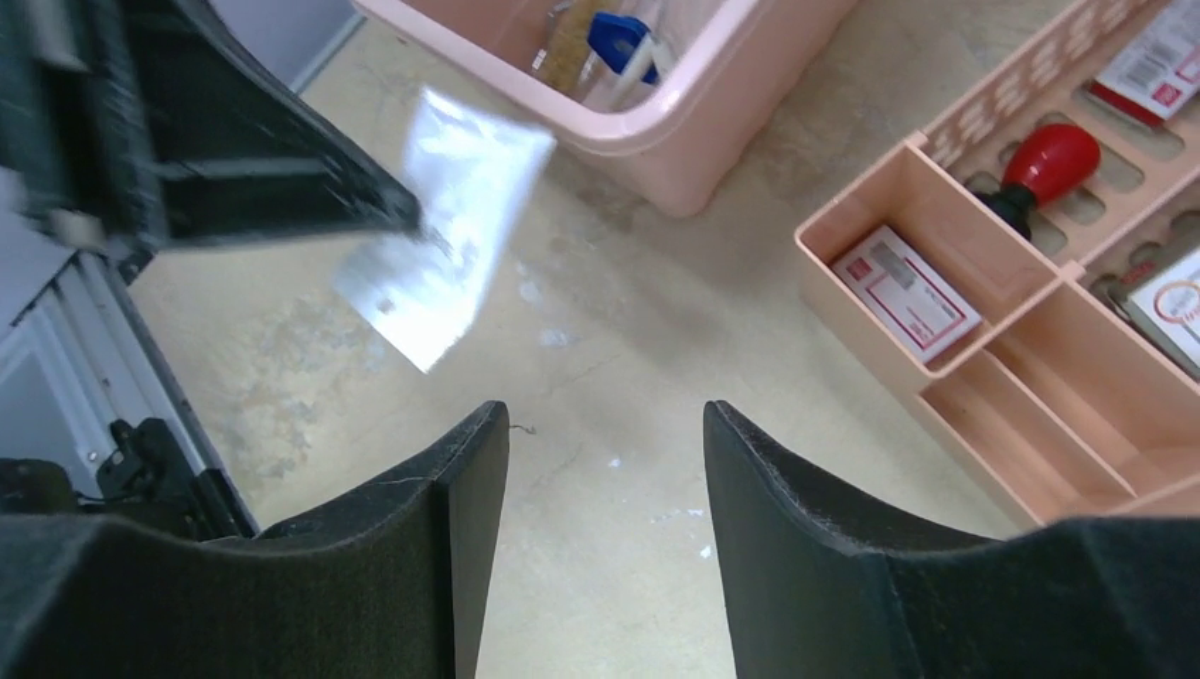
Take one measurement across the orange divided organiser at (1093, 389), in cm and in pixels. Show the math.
True size: about 18.7 cm
Opposite edges: (997, 70), (997, 498)
Size in the image = 498 - 70 = 428 px
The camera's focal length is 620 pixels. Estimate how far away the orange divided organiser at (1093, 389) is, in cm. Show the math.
Depth = focal length * true size / size in the image = 620 * 18.7 / 428 = 27.1 cm
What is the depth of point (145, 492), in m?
0.455
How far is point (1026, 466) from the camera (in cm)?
28.8
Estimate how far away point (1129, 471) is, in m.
0.260
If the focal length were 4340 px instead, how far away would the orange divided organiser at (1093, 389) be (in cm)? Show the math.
Depth = focal length * true size / size in the image = 4340 * 18.7 / 428 = 189.6 cm
